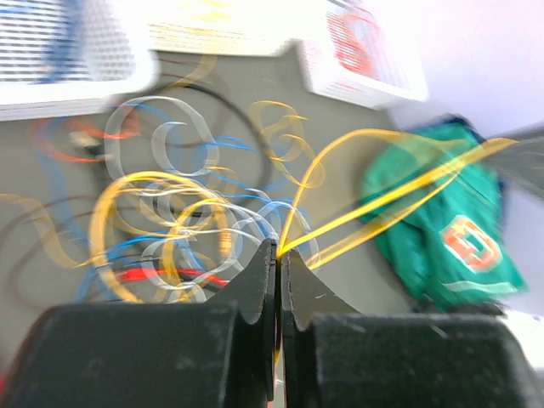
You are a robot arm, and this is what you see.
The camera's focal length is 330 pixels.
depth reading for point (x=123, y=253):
37.7 centimetres
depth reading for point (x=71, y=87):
30.6 centimetres
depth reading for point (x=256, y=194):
50.3 centimetres
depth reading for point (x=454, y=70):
69.5 centimetres
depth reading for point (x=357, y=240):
58.4 centimetres
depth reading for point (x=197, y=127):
48.9 centimetres
